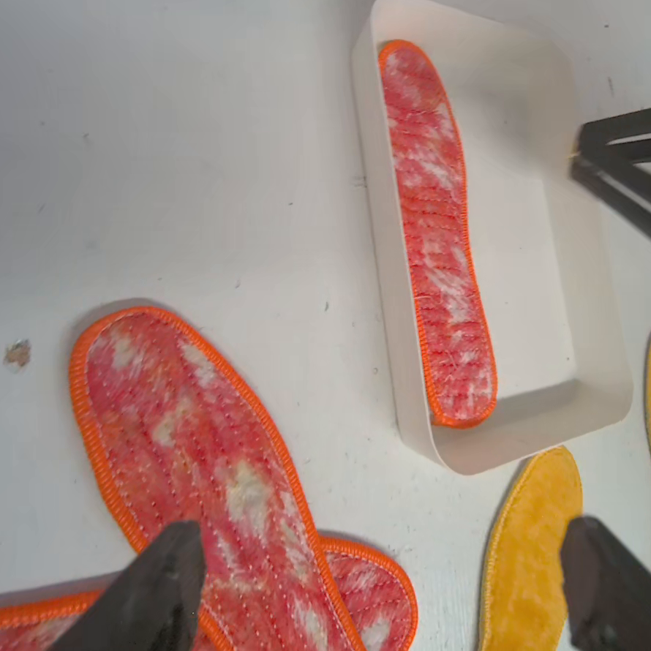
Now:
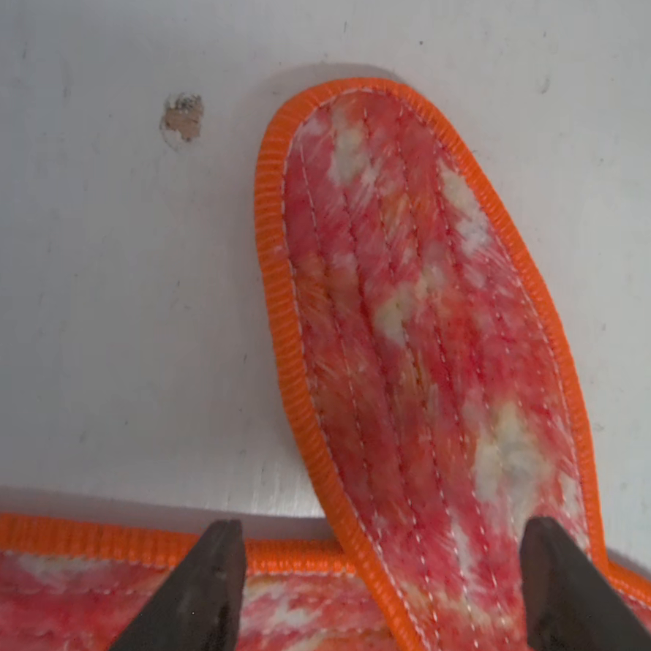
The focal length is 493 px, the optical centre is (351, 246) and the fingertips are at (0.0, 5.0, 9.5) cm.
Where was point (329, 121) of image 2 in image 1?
[109, 336]
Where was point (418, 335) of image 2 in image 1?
[180, 438]
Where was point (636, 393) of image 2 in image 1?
[326, 435]
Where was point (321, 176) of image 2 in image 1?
[108, 368]
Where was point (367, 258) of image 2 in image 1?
[143, 404]
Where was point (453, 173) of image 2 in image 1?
[188, 345]
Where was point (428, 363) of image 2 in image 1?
[189, 452]
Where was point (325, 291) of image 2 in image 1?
[119, 429]
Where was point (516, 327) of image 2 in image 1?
[239, 418]
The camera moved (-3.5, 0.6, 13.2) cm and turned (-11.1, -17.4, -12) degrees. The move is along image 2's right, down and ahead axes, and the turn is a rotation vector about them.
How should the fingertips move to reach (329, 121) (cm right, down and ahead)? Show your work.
Same point in image 1: (109, 336)
Lens distortion: small, but non-square pixels can throw off triangulation
Depth ~ 12.8 cm
Right of the camera = (x - centre x) * depth / focal length = (329 - 351) * 12.8 / 493 = -0.6 cm
Down from the camera = (y - centre y) * depth / focal length = (121 - 246) * 12.8 / 493 = -3.2 cm
From the fingertips = (right, down, depth) - fingertips = (-0.6, -3.2, 12.8) - (0.0, 5.0, 9.5) = (-0.6, -8.2, 3.3) cm
Is that point where the fingertips would close? no
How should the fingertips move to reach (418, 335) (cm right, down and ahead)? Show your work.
Same point in image 1: (180, 438)
Lens distortion: small
With the camera's turn undone = (180, 438) rotated by (11.1, 17.4, 12) degrees = (317, 306)
Shift in x = 317 - 418 = -101 px
Pixels from centre = 317 - 351 = -34 px
Depth = (focal length * move right - pixels from centre * move ahead) / shift = (493 * (-3.5) - (-34) * 13.2) / (-101) = (-1725.5 - (-448.8)) / (-101) = -1276.7 / (-101) = 12.6 cm
Right of the camera ~ 1.7 cm
Down from the camera ~ 2.1 cm
From the fingertips = (right, down, depth) - fingertips = (1.7, 2.1, 12.6) - (0.0, 5.0, 9.5) = (1.7, -2.9, 3.1) cm
Is that point where the fingertips would close? no
